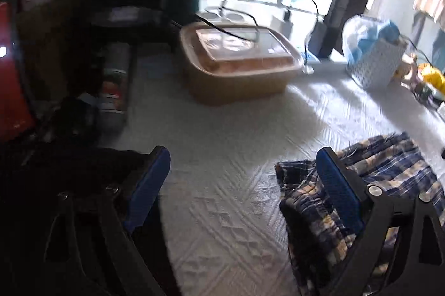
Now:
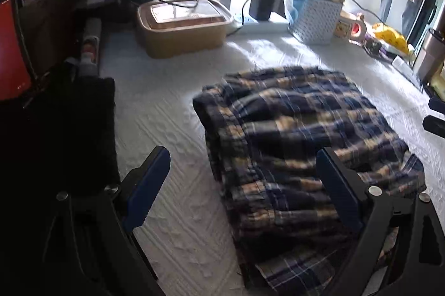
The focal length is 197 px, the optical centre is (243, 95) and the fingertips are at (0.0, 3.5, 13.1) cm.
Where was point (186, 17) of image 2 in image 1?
[247, 55]
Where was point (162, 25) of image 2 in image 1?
[216, 65]
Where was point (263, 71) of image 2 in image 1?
[353, 150]
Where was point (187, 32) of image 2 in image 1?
[251, 78]
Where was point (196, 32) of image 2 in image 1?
[261, 79]
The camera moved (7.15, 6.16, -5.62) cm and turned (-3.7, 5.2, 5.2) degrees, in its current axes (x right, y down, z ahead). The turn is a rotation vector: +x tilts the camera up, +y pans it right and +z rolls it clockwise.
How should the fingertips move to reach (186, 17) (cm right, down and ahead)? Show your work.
Match in image 1: (247, 55)
Lens distortion: too large to triangulate
Depth by eye ≈ 29.0 cm
Right of the camera ≈ -9.1 cm
Down from the camera ≈ -12.6 cm
Offset = (right, down, depth) - fingertips = (-9.1, -12.6, 29.0) - (0.0, 3.5, 13.1) = (-9.1, -16.1, 15.9) cm
Between the fingers? no
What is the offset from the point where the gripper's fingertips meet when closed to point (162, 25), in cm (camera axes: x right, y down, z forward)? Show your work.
Match in image 1: (216, 65)
Lens distortion: too large to triangulate
Depth by eye ≈ 26.3 cm
Right of the camera ≈ -12.1 cm
Down from the camera ≈ -10.5 cm
Offset = (right, down, depth) - fingertips = (-12.1, -10.5, 26.3) - (0.0, 3.5, 13.1) = (-12.1, -14.0, 13.2) cm
Between the fingers? no
